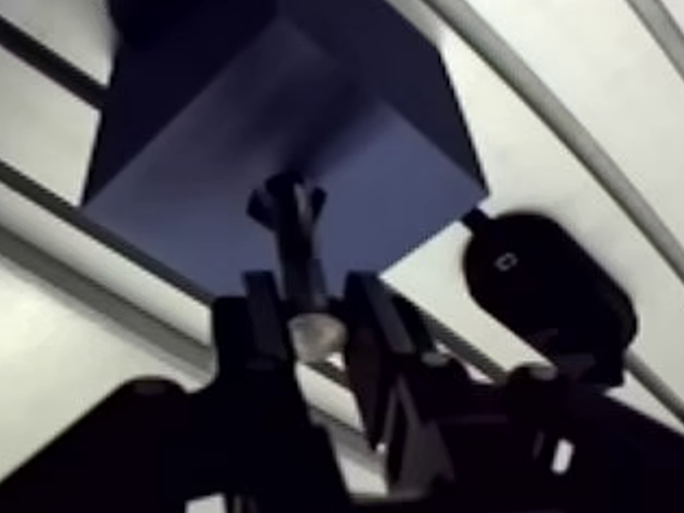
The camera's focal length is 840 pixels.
[INFO] camera range to the blue block at pixel (272,68): 17.8 cm
[INFO] camera range to the bolt at pixel (289,224): 18.9 cm
[INFO] camera range to the spot at pixel (357,118): 19.0 cm
[INFO] camera range to the spot at pixel (418,357): 14.5 cm
[INFO] camera range to the spot at pixel (142,268): 31.8 cm
[INFO] camera range to the spot at pixel (283,190): 19.6 cm
[INFO] depth at the spot at pixel (309,120): 18.9 cm
